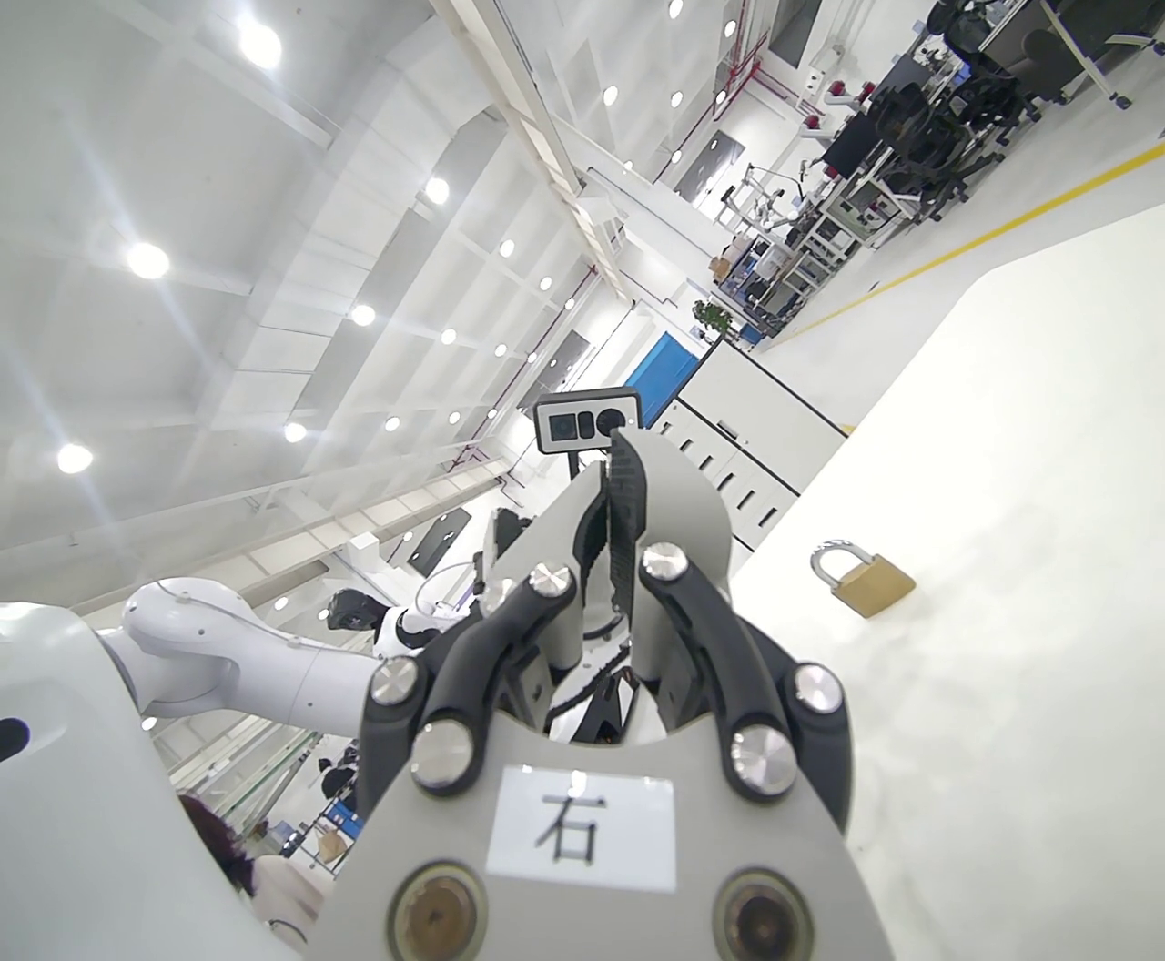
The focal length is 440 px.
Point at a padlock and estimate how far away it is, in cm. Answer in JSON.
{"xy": [876, 585], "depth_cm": 29.1}
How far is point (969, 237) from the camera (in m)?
2.540
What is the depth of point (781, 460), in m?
1.837
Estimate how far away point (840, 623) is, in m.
0.327
